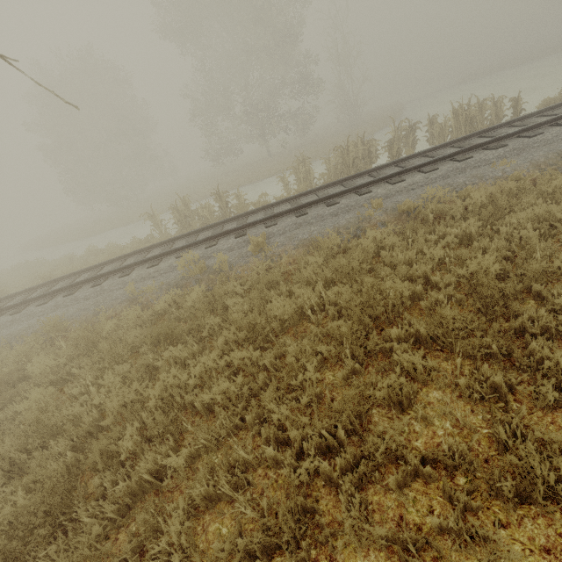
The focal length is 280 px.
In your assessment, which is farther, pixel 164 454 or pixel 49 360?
pixel 49 360

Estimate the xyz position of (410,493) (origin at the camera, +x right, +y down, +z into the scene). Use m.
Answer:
(1.20, 1.97, 2.61)

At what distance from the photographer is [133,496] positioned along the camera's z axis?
329 cm

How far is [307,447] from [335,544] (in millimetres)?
791

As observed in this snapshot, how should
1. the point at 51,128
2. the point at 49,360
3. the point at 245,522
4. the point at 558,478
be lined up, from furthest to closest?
the point at 51,128 > the point at 49,360 > the point at 245,522 > the point at 558,478

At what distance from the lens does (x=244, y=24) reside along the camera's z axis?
22.2 metres

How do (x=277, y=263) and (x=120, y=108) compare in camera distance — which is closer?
(x=277, y=263)

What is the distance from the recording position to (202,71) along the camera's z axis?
80.0 ft

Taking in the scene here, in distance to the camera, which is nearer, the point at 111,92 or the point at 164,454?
the point at 164,454

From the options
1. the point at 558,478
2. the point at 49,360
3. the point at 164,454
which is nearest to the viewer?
the point at 558,478

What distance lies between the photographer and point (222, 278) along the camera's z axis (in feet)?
24.0

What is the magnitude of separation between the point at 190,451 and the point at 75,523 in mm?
1339

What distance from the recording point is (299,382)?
3945 mm

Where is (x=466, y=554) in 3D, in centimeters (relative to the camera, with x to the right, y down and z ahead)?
(144, 212, 218)

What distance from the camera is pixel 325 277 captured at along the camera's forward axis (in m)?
5.73

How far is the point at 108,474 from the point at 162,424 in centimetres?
76

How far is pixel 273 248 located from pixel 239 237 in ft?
5.47

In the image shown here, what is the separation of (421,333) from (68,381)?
7018mm

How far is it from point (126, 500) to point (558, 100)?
17.9 meters

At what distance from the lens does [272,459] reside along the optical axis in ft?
10.2

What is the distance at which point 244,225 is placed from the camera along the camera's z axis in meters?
8.93
